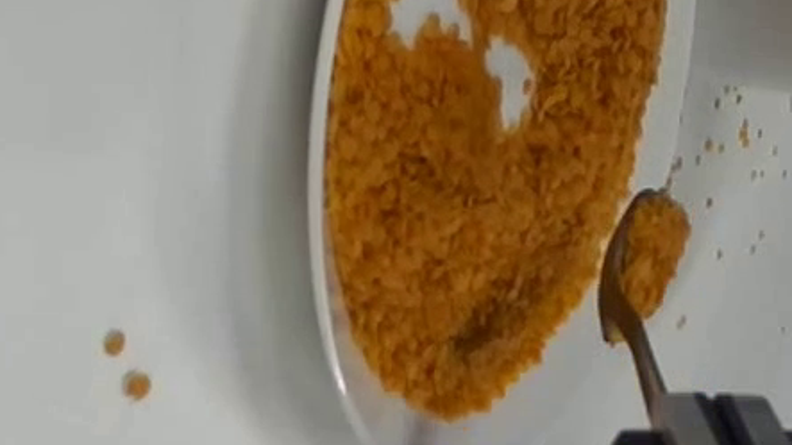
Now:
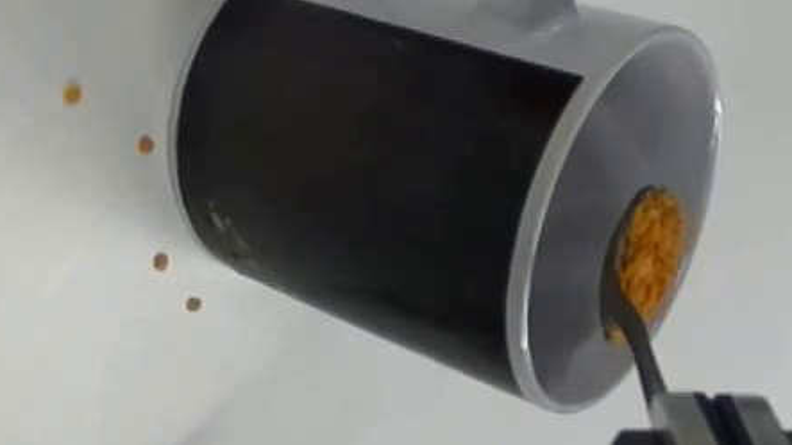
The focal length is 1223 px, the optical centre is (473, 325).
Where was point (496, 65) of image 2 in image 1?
out of view
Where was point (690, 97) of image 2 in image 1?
out of view
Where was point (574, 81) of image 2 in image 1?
out of view
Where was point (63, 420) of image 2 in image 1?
out of view
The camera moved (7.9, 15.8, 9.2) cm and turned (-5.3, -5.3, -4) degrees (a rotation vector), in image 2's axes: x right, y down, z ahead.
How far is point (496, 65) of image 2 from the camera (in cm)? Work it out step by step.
Match in image 1: out of view, so can't triangulate
Estimated depth: about 24.0 cm
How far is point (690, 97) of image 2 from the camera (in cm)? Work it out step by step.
Match in image 1: out of view, so can't triangulate
Estimated depth: about 26.9 cm
